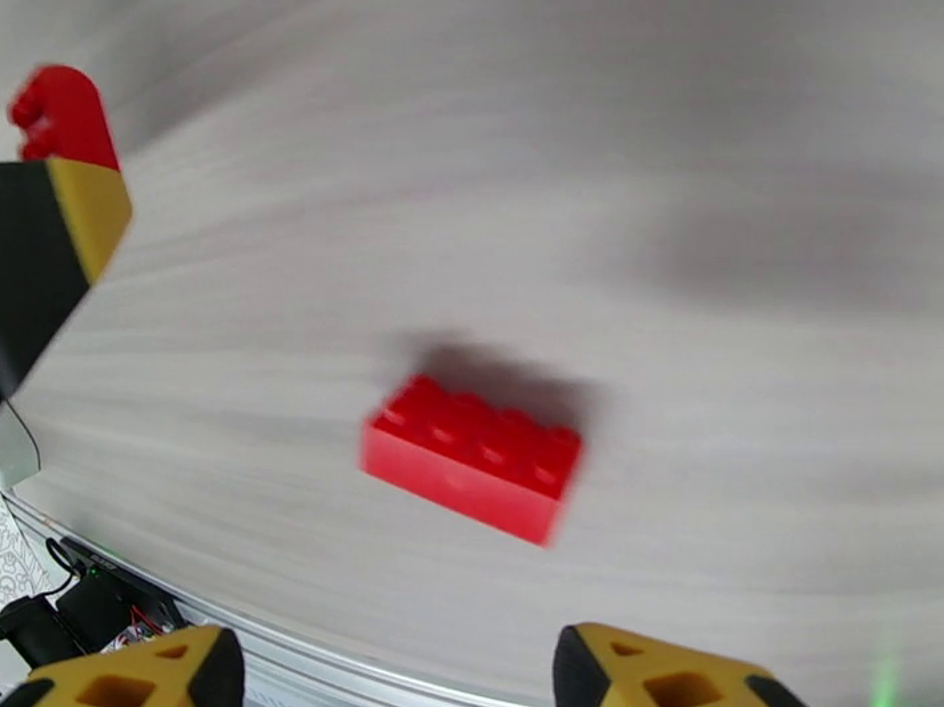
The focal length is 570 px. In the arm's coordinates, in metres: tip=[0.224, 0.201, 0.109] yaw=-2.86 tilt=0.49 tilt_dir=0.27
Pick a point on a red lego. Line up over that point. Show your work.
Red lego: at (472, 458)
Going straight down, the gripper lands at: (565, 407)
Error right in the image ≈ -0.020 m
Error up in the image ≈ -0.007 m
Image right, in the arm's axes = (cos(yaw), sin(yaw)) = (cos(-2.86), sin(-2.86)) = (-0.961, -0.278)
Image up, in the arm's axes = (-sin(yaw), cos(yaw)) = (0.278, -0.961)
Move = error right × image right + error up × image up = -0.020 × (-0.961, -0.278) + (-0.007) × (0.278, -0.961) = (0.017, 0.012) m
Goal = tip + move = (0.224, 0.201) + (0.017, 0.012) = (0.241, 0.213) m
Distance to move = √(0.017² + 0.012²) = 0.021 m
Lined up before the move (within 0.02 m)? 0.021 ≥ 0.02, so no
